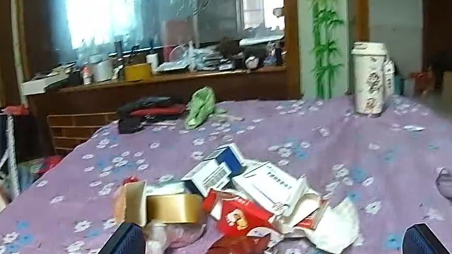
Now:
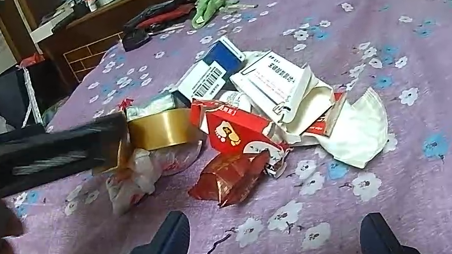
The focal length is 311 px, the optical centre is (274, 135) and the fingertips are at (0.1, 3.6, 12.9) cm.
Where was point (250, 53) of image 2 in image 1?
[249, 161]
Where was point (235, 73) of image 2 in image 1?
[237, 175]
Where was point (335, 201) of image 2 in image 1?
out of view
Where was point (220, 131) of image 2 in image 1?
[231, 216]
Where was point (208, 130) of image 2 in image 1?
[220, 214]
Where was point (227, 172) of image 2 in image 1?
[237, 247]
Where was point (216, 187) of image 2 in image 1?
out of view
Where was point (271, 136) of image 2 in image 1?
[274, 224]
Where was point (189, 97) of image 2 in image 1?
[199, 187]
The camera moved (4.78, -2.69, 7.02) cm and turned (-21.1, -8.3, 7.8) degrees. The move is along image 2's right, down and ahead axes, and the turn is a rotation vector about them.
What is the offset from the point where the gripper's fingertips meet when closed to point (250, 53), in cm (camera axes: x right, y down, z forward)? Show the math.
Same point in image 1: (249, 161)
Lens distortion: small
Corrected for the turn = (249, 161) rotated by (21.1, 8.3, -7.8) degrees = (290, 44)
Disparity in x = 290 − 250 = 40 px
Pixels from centre = 290 − 274 = 16 px
Depth = (focal length × move right − pixels from centre × move ahead) / disparity = (311 × 4.78 − 16 × 7.02) / 40 = (1486.58 − 112.32) / 40 = 1374.26 / 40 = 34.4 cm
Right of the camera ≈ -2.7 cm
Down from the camera ≈ -9.4 cm
From the fingertips = (right, down, depth) − fingertips = (-2.7, -9.4, 34.4) − (0.1, 3.6, 12.9) = (-2.8, -13.0, 21.5) cm
Between the fingers? no
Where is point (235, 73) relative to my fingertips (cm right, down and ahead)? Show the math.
Same point in image 1: (237, 175)
Lens distortion: small
Corrected for the turn = (237, 175) rotated by (21.1, 8.3, -7.8) degrees = (280, 61)
Disparity in x = 280 − 235 = 45 px
Pixels from centre = 280 − 274 = 6 px
Depth = (focal length × move right − pixels from centre × move ahead) / disparity = (311 × 4.78 − 6 × 7.02) / 45 = (1486.58 − 42.12) / 45 = 1444.46 / 45 = 32.1 cm
Right of the camera = (x − centre x) × depth / focal length = (235 − 274) × 32.1 / 311 = -4.0 cm
Down from the camera = (y − centre y) × depth / focal length = (73 − 135) × 32.1 / 311 = -6.4 cm
From the fingertips = (right, down, depth) − fingertips = (-4.0, -6.4, 32.1) − (0.1, 3.6, 12.9) = (-4.1, -10.0, 19.2) cm
Between the fingers? no
